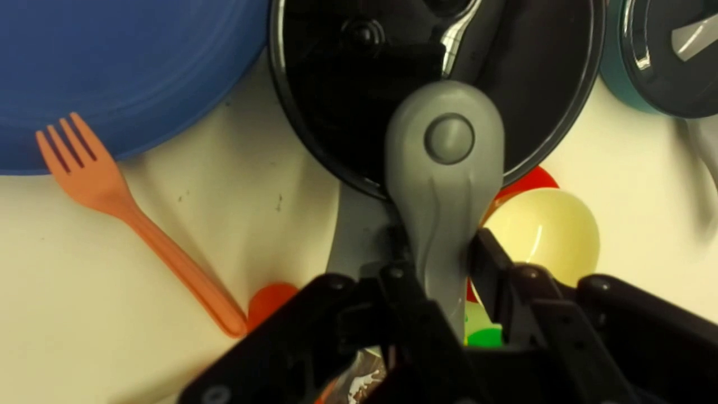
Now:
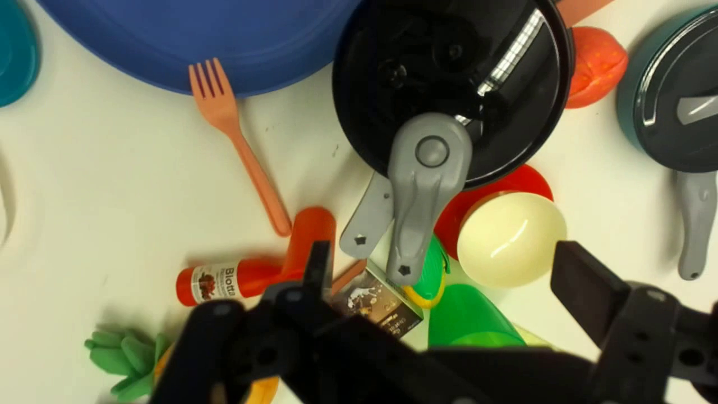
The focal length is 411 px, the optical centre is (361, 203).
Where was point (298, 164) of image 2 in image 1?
[235, 234]
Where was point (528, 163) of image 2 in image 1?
hidden
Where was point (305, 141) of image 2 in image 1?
[237, 201]
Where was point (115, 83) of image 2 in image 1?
out of view
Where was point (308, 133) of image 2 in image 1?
[237, 189]
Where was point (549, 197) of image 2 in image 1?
[557, 187]
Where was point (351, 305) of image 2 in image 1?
[353, 401]
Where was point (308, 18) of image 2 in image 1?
[198, 40]
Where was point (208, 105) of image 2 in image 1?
[77, 182]
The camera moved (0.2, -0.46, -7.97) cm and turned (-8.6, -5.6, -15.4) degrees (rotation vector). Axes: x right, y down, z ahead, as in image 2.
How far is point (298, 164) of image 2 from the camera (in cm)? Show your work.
In image 1: (235, 234)
Lens distortion: small
Corrected for the turn = (235, 234) rotated by (8.6, 5.6, 15.4) degrees = (281, 144)
Disparity in y = 144 − 164 = -20 px
Pixels from centre = 144 − 203 = -59 px
Depth = (focal length × move down − pixels from centre × move ahead) / disparity = (411 × (-0.46) − (-59) × (-7.97)) / (-20) = (-189.06 − 470.23) / (-20) = -659.29 / (-20) = 33.0 cm
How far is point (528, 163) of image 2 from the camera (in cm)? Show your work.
In image 1: hidden, so can't triangulate
Estimated depth ≈ 32.6 cm
